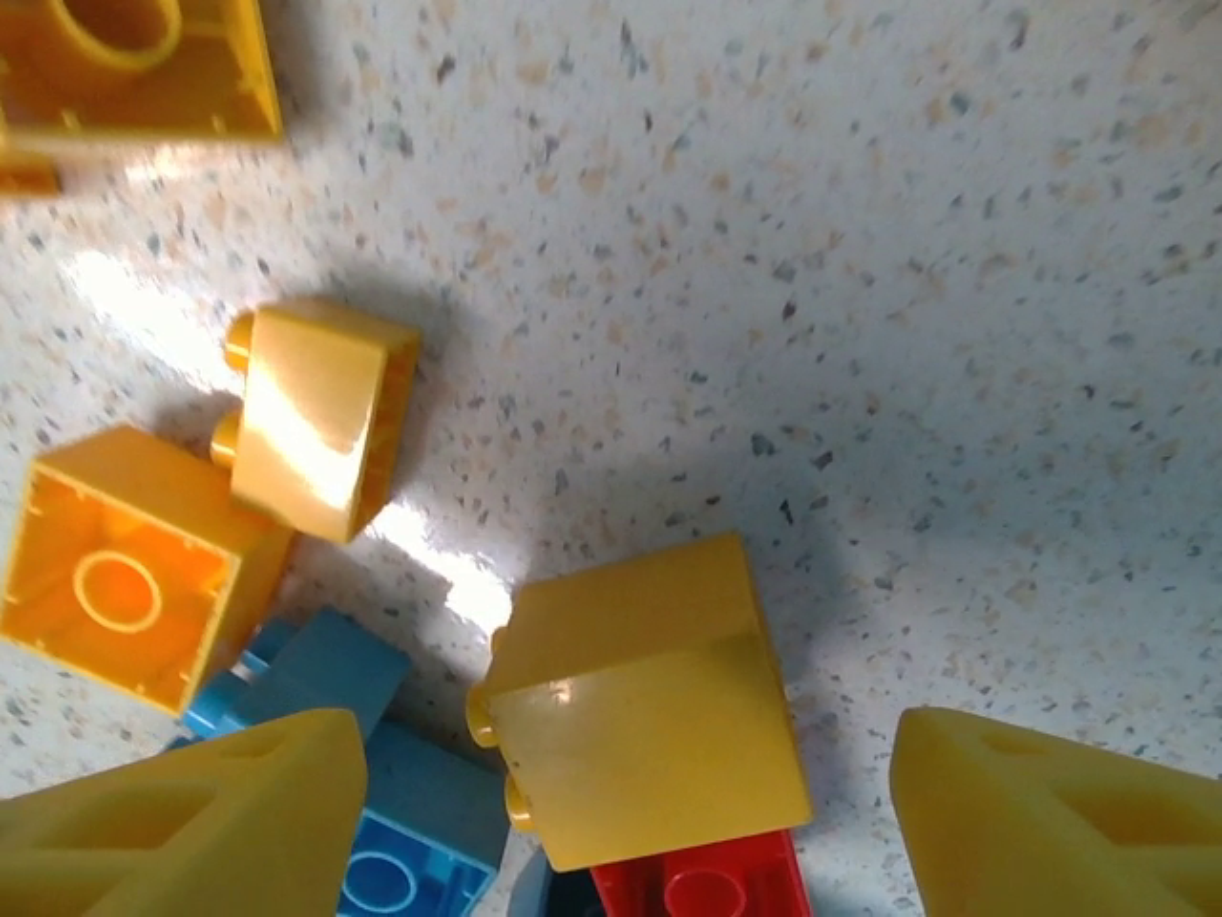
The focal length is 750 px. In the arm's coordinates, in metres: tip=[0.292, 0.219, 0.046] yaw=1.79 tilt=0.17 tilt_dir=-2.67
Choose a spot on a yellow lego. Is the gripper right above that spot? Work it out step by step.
Yellow lego: at (631, 698)
Going straight down, the gripper lands at: (627, 700)
Error right in the image ≈ 0.000 m
Error up in the image ≈ 0.001 m
Image right, in the arm's axes = (cos(yaw), sin(yaw)) = (cos(1.79), sin(1.79)) = (-0.217, 0.976)
Image up, in the arm's axes = (-sin(yaw), cos(yaw)) = (-0.976, -0.217)
Move = error right * image right + error up * image up = 0.000 * (-0.217, 0.976) + 0.001 * (-0.976, -0.217) = (-0.001, 0.000) m
New position = tip + move = (0.292, 0.219) + (-0.001, 0.000) = (0.291, 0.219) m
Distance to move = sqrt((-0.001)^2 + 0.000^2) = 0.001 m
Lined up (within 0.02 m)? 0.001 < 0.02, so yes
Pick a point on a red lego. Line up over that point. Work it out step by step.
Red lego: at (749, 877)
Going straight down, the gripper lands at: (627, 700)
Error right in the image ≈ 0.019 m
Error up in the image ≈ -0.038 m
Image right, in the arm's axes = (cos(yaw), sin(yaw)) = (cos(1.79), sin(1.79)) = (-0.217, 0.976)
Image up, in the arm's axes = (-sin(yaw), cos(yaw)) = (-0.976, -0.217)
Move = error right * image right + error up * image up = 0.019 * (-0.217, 0.976) + (-0.038) * (-0.976, -0.217) = (0.033, 0.027) m
New position = tip + move = (0.292, 0.219) + (0.033, 0.027) = (0.325, 0.246) m
Distance to move = sqrt(0.033^2 + 0.027^2) = 0.043 m
Lined up already (within 0.02 m)? 0.043 >= 0.02, so no
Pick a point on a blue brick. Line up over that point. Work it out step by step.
Blue brick: at (329, 663)
Going straight down, the gripper lands at: (627, 700)
Error right in the image ≈ -0.050 m
Error up in the image ≈ -0.005 m, ignoring height (the point only appears above the landing spot because of the viewpoint)
Image right, in the arm's axes = (cos(yaw), sin(yaw)) = (cos(1.79), sin(1.79)) = (-0.217, 0.976)
Image up, in the arm's axes = (-sin(yaw), cos(yaw)) = (-0.976, -0.217)
Move = error right * image right + error up * image up = -0.050 * (-0.217, 0.976) + (-0.005) * (-0.976, -0.217) = (0.016, -0.048) m
New position = tip + move = (0.292, 0.219) + (0.016, -0.048) = (0.308, 0.171) m
Distance to move = sqrt(0.016^2 + (-0.048)^2) = 0.051 m
Lined up already (within 0.02 m)? 0.051 >= 0.02, so no
